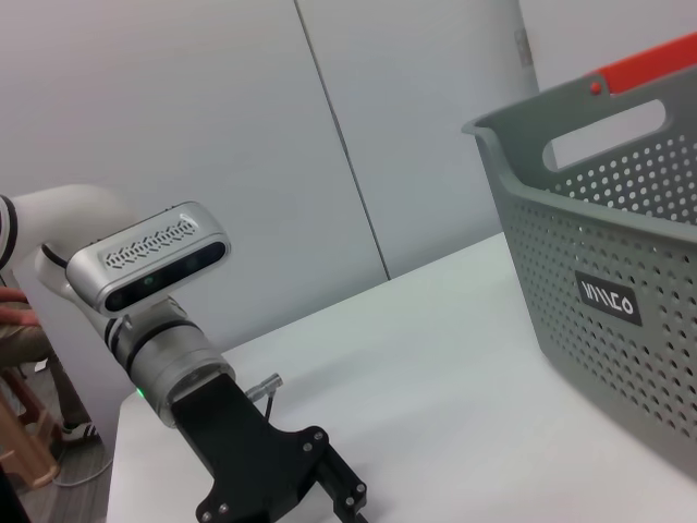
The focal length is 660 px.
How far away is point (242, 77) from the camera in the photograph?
0.77 m

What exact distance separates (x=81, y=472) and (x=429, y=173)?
2.13 metres

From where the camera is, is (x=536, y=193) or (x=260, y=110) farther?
(x=260, y=110)

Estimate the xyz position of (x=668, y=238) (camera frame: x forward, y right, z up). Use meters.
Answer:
(0.285, 0.134, 0.011)

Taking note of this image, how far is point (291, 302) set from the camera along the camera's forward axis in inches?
33.49

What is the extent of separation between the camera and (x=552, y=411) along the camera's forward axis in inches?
18.42

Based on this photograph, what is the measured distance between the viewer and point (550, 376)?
0.51 metres

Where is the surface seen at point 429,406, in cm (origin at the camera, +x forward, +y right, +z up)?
(52.7, 5.9, -11.4)

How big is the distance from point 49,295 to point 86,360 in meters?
0.09

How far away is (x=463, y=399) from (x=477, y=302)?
0.18m

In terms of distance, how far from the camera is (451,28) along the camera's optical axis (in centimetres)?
81.4

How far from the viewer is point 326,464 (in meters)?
0.41

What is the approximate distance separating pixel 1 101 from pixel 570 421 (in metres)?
0.65

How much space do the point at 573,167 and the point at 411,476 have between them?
279mm

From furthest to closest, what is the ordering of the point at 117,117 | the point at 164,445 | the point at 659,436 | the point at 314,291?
the point at 314,291 → the point at 117,117 → the point at 164,445 → the point at 659,436

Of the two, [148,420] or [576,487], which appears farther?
[148,420]

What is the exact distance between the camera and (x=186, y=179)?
78.1cm

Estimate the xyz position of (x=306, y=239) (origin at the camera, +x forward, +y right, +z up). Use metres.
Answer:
(0.837, -0.062, 0.032)

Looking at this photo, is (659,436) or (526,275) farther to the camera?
(526,275)

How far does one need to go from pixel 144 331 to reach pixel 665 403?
32.8cm

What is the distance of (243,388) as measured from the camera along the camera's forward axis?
0.69 meters

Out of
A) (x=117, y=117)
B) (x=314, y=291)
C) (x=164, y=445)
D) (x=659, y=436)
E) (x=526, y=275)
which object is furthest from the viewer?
(x=314, y=291)

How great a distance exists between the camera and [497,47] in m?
0.83
